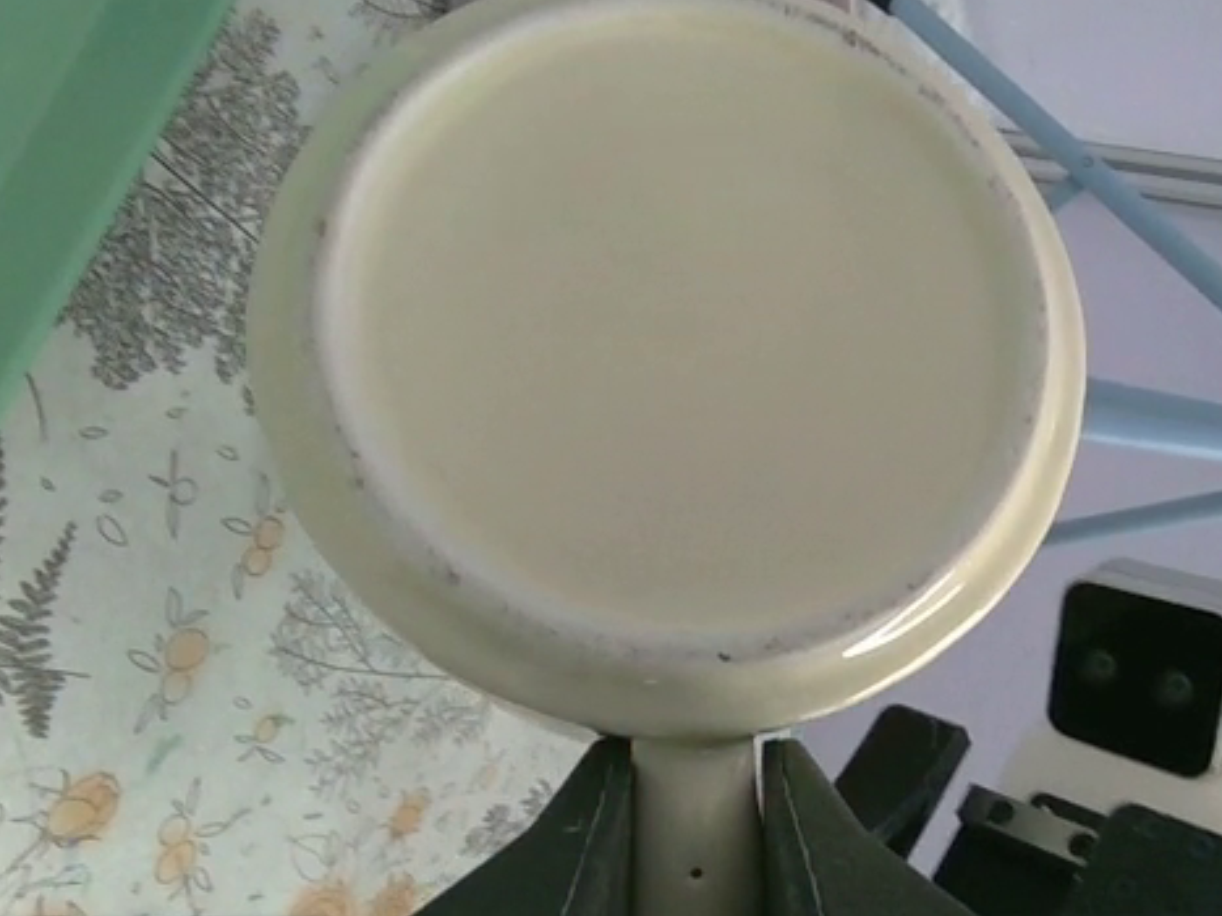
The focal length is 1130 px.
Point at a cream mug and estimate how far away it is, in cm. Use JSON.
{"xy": [665, 344], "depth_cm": 11.1}
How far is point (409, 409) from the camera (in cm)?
10.7
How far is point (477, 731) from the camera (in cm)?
42.6
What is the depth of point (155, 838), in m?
0.29
